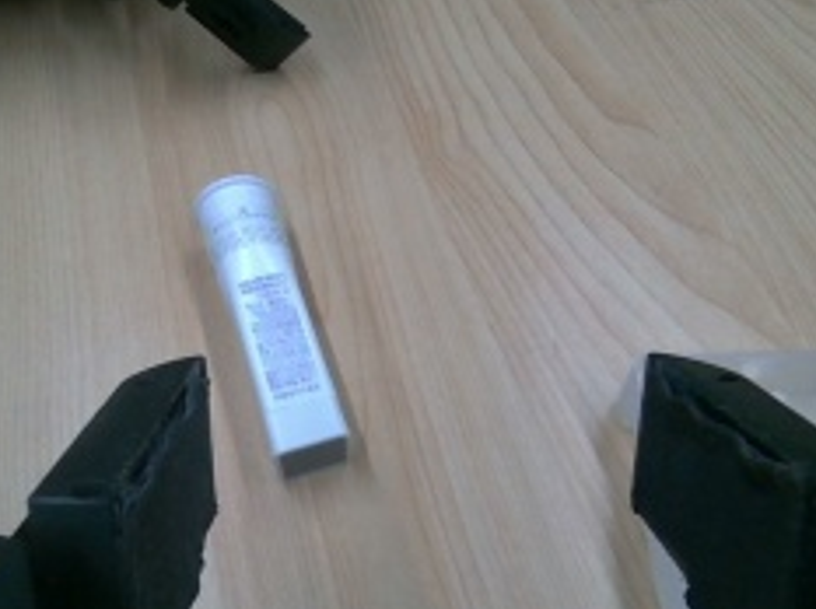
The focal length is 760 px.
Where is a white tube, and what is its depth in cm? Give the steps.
Position in the image: (267, 320)
Endpoints: (240, 333), (310, 310)
Apparent size = √((310 − 240)² + (333 − 310)²) = 74 px
Actual size ≈ 2.0 cm
Depth = focal length × actual size / apparent size = 760 × 2.0 / 74 = 20.5 cm
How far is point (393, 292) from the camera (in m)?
0.234
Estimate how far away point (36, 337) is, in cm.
22.7
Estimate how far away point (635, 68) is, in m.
0.288
